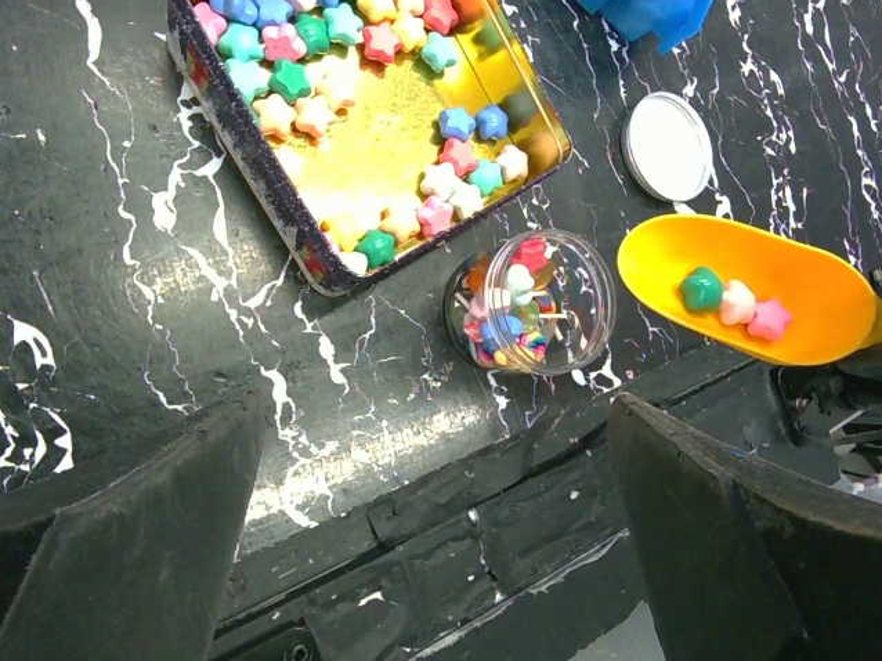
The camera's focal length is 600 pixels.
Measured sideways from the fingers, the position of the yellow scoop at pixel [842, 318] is 19.7 centimetres right.
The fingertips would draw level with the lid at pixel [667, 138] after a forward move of 33.5 centimetres.
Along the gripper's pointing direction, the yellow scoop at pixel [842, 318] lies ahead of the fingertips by 10.9 centimetres.
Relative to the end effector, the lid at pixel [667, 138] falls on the right.
